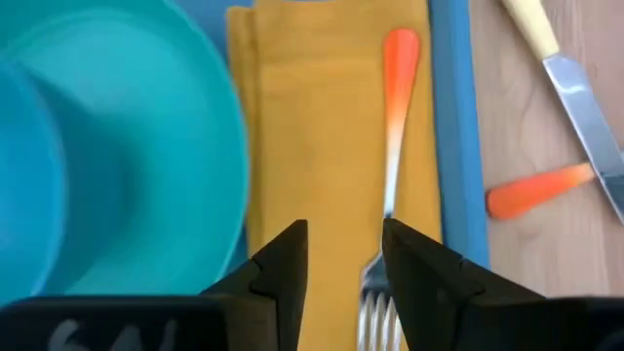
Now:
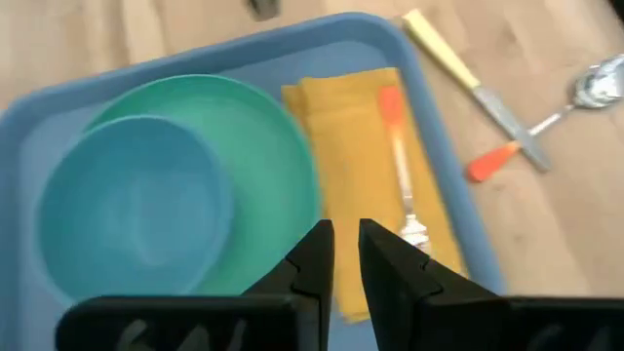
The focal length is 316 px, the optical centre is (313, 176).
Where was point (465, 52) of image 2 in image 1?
out of view
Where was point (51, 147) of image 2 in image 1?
out of view
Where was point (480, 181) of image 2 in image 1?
[502, 219]
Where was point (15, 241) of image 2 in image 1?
out of view
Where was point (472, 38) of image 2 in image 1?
out of view
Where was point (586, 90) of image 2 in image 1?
out of view
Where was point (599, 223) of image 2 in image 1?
out of view
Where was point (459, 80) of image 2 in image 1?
[530, 39]
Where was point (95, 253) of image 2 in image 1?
out of view
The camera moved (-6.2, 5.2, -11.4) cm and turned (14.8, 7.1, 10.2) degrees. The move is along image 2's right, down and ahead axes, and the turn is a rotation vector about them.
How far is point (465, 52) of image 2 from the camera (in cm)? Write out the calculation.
Match in image 1: out of view, so can't triangulate
Depth ≈ 34.2 cm
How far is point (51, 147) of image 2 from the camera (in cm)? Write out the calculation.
Match in image 1: out of view, so can't triangulate
Depth ≈ 33.5 cm
